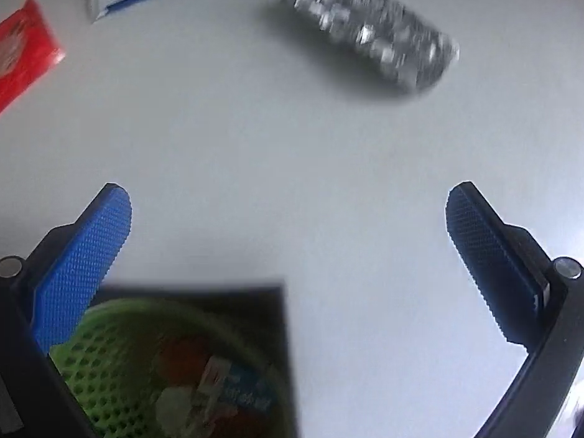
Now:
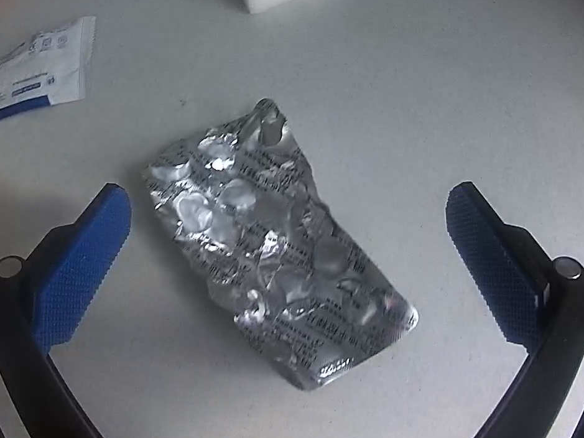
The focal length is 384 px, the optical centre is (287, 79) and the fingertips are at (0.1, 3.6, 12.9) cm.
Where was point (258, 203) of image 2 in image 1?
[352, 13]
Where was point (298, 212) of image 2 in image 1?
[379, 10]
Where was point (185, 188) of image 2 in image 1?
[312, 2]
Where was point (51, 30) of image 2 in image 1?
out of view
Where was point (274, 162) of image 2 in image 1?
out of view
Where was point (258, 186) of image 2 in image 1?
[352, 4]
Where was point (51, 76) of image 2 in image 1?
out of view
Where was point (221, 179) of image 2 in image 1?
[329, 3]
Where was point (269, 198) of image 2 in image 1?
[360, 8]
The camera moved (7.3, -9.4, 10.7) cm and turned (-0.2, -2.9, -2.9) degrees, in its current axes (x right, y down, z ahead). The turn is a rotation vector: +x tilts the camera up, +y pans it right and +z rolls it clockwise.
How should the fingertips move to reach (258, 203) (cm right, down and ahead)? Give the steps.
Match in image 1: (352, 13)
Lens distortion: small
With the camera's turn undone = (352, 13) rotated by (0.2, 2.9, 2.9) degrees = (376, 15)
Parallax in y = 15 - 203 = -188 px
Pixels from centre = 15 - 79 = -64 px
Depth = (focal length · move down - pixels from centre · move ahead) / parallax = (384 · (-9.4) - (-64) · 10.7) / (-188) = (-3609.6 - (-684.8)) / (-188) = -2924.8 / (-188) = 15.6 cm
Right of the camera ≈ -1.2 cm
Down from the camera ≈ 5.2 cm
Offset = (right, down, depth) - fingertips = (-1.2, 5.2, 15.6) - (0.1, 3.6, 12.9) = (-1.3, 1.6, 2.7) cm
If I closed now, would that point be between the fingertips? no
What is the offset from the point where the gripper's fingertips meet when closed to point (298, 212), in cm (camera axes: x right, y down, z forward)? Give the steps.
Match in image 1: (379, 10)
Lens distortion: small
With the camera's turn undone = (379, 10) rotated by (0.2, 2.9, 2.9) degrees = (403, 13)
Parallax in y = 13 - 212 = -199 px
Pixels from centre = 13 - 79 = -66 px
Depth = (focal length · move down - pixels from centre · move ahead) / parallax = (384 · (-9.4) - (-66) · 10.7) / (-199) = (-3609.6 - (-706.2)) / (-199) = -2903.4 / (-199) = 14.6 cm
Right of the camera ≈ 0.4 cm
Down from the camera ≈ 5.3 cm
Offset = (right, down, depth) - fingertips = (0.4, 5.3, 14.6) - (0.1, 3.6, 12.9) = (0.3, 1.7, 1.7) cm
If I closed now, would that point be between the fingertips? no
